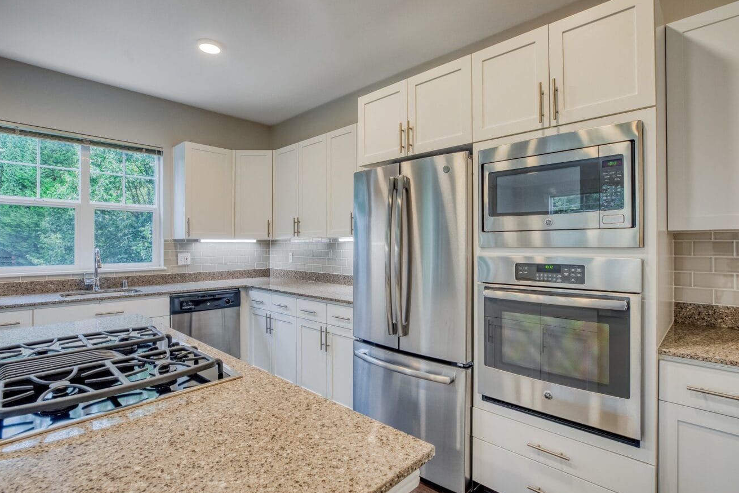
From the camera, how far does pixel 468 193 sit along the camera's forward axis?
1.94m

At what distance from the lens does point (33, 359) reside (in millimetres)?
1155

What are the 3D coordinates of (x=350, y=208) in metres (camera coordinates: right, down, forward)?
(-0.15, -0.31, 3.14)

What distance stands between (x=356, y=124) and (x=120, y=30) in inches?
64.9

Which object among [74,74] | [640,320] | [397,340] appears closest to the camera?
[640,320]

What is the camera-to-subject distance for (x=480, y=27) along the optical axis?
2.46 metres

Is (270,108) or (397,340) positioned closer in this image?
(397,340)

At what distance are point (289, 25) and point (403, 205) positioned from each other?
1404 millimetres

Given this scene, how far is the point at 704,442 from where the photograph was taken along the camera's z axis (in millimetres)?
1380

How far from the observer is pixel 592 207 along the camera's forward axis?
5.14ft

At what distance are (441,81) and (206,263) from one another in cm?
312

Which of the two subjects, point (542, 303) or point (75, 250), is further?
point (75, 250)

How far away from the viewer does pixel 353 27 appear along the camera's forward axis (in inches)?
96.2

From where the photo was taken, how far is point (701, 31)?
156cm

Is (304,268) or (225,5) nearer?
(225,5)

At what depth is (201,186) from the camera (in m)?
3.74

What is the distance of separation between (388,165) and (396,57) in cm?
116

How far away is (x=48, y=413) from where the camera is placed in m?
0.89

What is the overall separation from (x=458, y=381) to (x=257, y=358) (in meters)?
2.28

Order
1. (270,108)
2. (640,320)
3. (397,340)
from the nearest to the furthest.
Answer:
(640,320) < (397,340) < (270,108)

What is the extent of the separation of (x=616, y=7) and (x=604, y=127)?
491 millimetres

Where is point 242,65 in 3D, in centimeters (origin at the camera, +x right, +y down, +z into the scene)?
(-98, -140, 297)

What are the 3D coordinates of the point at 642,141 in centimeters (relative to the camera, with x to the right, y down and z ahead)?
(107, -41, 146)
